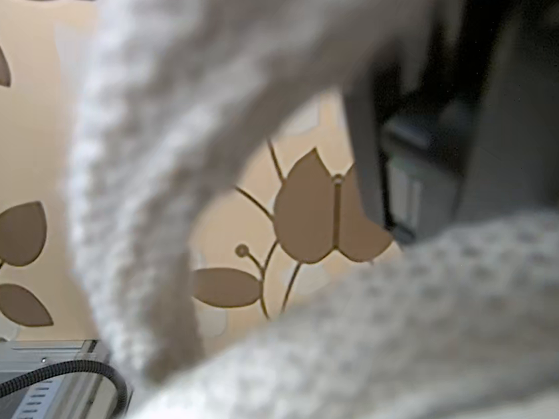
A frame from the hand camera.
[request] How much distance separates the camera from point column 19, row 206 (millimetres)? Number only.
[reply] 528
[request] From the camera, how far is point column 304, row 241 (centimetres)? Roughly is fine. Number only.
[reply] 57
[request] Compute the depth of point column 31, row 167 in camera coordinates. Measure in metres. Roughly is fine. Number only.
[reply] 0.51
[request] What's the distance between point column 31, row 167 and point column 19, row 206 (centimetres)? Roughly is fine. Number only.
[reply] 6
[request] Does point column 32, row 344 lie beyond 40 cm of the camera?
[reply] yes
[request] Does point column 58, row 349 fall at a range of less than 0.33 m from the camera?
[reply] no
